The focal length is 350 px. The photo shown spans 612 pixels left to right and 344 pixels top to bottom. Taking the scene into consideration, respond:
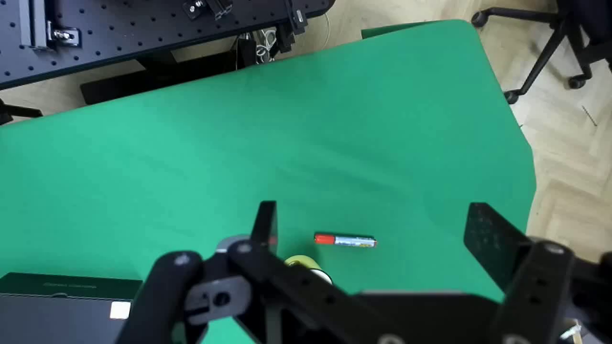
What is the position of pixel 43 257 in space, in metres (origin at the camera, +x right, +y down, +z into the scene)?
(-0.439, 0.140, 0.582)

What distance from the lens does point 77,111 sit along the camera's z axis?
572 millimetres

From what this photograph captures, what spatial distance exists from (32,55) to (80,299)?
0.378 m

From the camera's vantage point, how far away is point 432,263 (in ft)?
2.525

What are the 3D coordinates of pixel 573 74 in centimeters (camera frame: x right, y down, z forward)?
(143.5, -53.8, 189.9)

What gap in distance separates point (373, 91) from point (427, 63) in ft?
0.430

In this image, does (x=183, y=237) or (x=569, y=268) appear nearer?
(x=569, y=268)

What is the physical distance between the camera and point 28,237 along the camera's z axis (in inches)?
22.56

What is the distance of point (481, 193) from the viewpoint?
776 millimetres

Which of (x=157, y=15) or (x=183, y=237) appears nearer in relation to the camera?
(x=157, y=15)

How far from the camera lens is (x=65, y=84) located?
4.130 feet

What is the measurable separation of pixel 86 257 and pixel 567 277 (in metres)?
0.685

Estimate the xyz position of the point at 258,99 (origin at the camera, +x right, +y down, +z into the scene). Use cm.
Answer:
(-8.9, -13.2, 62.7)

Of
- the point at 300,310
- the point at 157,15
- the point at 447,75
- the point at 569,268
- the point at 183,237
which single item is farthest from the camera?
the point at 447,75

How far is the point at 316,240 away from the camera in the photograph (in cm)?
68.1

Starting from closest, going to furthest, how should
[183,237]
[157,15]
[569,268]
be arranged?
[569,268]
[157,15]
[183,237]

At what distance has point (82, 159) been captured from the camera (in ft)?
1.895

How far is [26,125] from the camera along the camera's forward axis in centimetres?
55.7

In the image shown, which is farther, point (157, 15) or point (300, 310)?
point (157, 15)

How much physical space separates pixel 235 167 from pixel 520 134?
2.063 feet

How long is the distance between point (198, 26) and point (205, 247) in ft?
1.247

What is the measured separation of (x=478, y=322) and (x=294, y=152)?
0.578m

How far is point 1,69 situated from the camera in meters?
0.508
